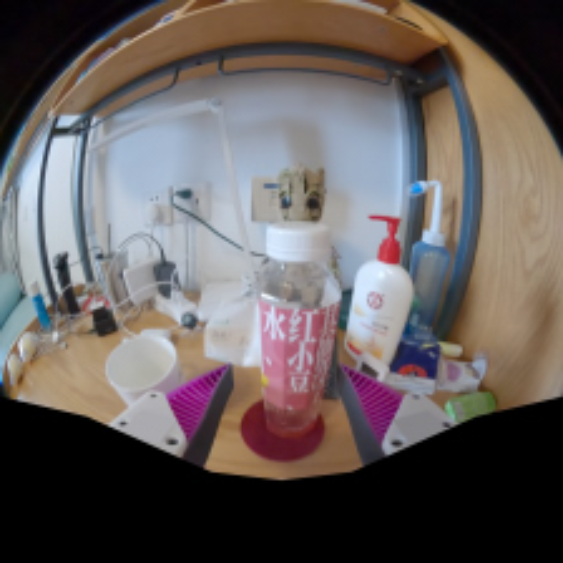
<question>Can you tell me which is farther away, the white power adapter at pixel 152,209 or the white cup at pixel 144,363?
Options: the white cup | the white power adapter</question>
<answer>the white power adapter</answer>
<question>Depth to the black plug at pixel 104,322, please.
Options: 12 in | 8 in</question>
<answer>12 in</answer>
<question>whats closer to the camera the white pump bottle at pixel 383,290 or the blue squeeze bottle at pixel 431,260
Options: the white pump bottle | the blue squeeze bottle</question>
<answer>the white pump bottle</answer>
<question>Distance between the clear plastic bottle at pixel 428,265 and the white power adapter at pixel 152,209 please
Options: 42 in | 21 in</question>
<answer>21 in</answer>
